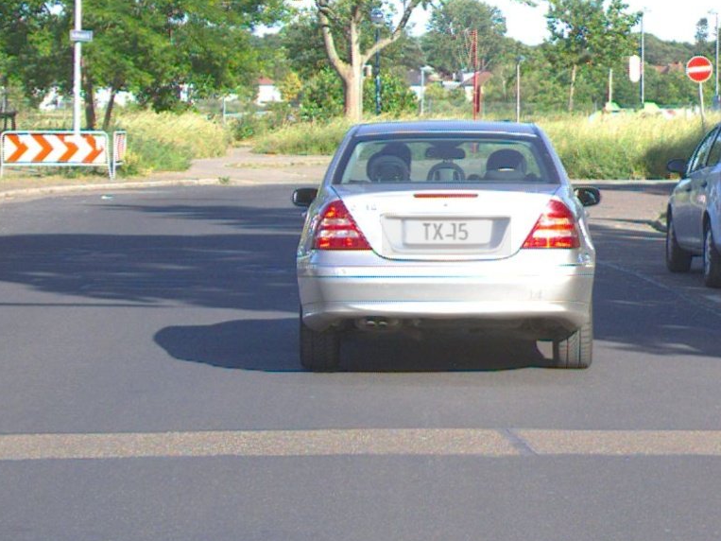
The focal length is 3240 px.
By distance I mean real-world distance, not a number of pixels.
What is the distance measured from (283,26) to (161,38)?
2.74 metres

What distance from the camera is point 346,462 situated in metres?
14.3

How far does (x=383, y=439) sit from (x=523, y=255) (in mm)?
2043

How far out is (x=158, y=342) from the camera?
2171cm

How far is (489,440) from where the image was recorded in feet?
50.0

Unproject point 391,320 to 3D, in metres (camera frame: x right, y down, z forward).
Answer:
(0.17, 0.26, 17.39)

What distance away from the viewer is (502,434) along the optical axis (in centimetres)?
1554

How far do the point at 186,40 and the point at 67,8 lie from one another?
20.5ft

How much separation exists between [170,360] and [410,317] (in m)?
2.93

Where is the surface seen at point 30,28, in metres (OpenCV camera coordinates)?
(-8.01, -5.83, 79.08)

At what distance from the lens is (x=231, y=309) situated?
24836 millimetres

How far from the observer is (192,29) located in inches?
2798

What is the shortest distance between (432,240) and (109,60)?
55.6m

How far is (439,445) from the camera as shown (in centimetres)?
1490

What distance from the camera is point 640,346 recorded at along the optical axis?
68.3 feet

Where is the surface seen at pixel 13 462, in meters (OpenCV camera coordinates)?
(-1.53, 0.84, 14.44)

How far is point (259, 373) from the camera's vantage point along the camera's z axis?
62.8 ft
